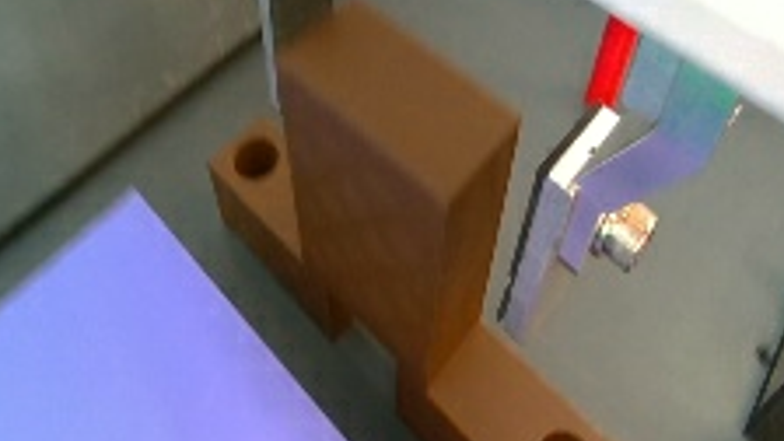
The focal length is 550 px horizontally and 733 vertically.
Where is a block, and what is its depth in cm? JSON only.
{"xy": [400, 162], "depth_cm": 13.0}
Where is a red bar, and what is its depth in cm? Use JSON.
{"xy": [617, 43], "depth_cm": 25.7}
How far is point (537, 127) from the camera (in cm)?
27.7
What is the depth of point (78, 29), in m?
0.25
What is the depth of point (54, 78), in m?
0.25
